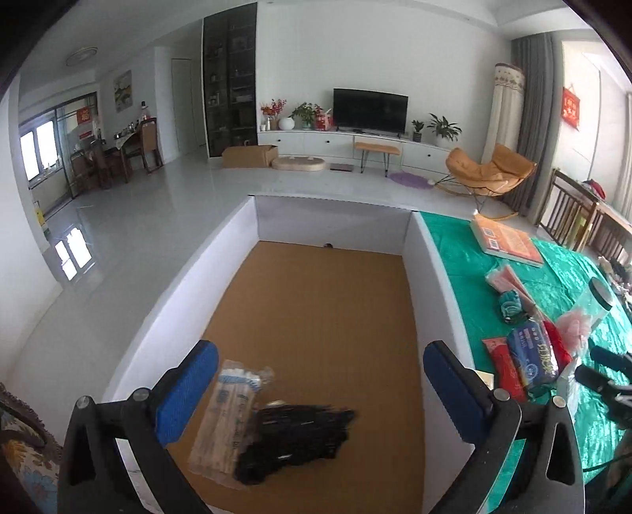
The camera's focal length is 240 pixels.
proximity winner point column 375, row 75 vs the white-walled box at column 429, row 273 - the white-walled box at column 429, row 273
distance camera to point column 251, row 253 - 42.3 cm
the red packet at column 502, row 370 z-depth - 23.0 cm
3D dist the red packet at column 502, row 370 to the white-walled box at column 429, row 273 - 16.9 cm
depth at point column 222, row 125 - 261.3 cm
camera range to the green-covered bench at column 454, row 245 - 47.7 cm
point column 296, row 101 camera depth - 240.4 cm
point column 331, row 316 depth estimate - 32.3 cm
